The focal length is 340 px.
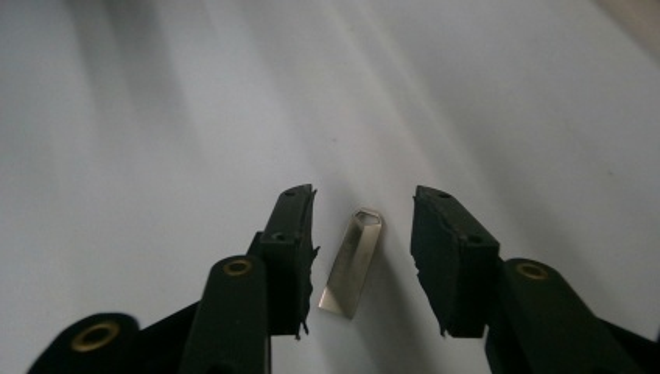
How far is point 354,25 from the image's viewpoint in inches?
6.42

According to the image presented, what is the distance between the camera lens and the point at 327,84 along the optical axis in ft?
0.50

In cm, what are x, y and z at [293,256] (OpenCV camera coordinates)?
(-0.7, 1.4, 7.0)

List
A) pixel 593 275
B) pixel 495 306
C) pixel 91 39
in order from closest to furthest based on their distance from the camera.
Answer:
pixel 495 306 → pixel 593 275 → pixel 91 39

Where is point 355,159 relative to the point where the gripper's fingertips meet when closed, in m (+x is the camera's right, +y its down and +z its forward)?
(0.002, -0.018, 0.026)

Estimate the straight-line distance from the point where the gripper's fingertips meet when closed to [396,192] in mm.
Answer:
27

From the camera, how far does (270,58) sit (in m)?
0.16

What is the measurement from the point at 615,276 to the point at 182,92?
0.19 metres

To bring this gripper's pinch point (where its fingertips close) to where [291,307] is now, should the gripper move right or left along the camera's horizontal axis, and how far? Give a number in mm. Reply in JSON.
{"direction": "left", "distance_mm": 17}

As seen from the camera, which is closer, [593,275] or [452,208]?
[452,208]

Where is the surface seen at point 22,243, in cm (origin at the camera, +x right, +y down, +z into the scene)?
(-12.7, 2.4, 14.0)

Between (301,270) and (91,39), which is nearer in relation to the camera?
(301,270)

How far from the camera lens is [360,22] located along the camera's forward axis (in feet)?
0.54

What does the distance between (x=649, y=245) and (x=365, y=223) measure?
0.10 m

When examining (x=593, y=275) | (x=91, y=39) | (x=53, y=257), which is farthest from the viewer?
(x=91, y=39)

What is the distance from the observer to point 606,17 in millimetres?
151

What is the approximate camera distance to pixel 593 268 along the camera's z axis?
0.382 ft

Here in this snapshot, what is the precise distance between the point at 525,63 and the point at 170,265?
171 millimetres

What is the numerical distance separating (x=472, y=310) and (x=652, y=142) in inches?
4.70

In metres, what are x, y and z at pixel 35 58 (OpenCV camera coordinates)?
(-0.153, -0.067, 0.175)

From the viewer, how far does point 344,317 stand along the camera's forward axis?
0.12 metres

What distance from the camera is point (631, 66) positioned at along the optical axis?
142mm

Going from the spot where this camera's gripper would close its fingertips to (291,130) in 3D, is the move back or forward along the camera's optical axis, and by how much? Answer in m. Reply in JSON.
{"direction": "forward", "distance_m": 0.034}

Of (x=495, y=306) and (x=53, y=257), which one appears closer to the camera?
(x=495, y=306)

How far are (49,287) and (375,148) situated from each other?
0.463 feet

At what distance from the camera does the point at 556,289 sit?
2.38 inches

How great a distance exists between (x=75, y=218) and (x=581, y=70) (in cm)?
22.4
